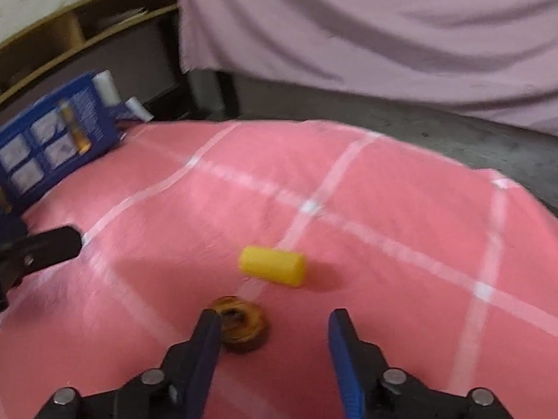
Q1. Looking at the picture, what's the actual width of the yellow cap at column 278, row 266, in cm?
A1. 1.4cm or so.

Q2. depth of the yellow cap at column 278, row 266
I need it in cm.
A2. It's roughly 13.9cm from the lens.

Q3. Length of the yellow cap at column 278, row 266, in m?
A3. It's 0.032m long.

